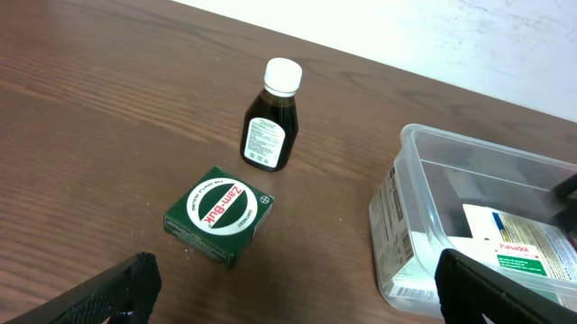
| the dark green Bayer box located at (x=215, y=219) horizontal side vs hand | left |
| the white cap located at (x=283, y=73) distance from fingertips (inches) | 7.1 |
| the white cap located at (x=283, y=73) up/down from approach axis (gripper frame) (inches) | 1.3 up |
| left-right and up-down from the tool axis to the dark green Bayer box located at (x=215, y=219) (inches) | 2.3 left and 2.7 down |
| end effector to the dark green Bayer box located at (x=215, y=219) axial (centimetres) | 11.5 |
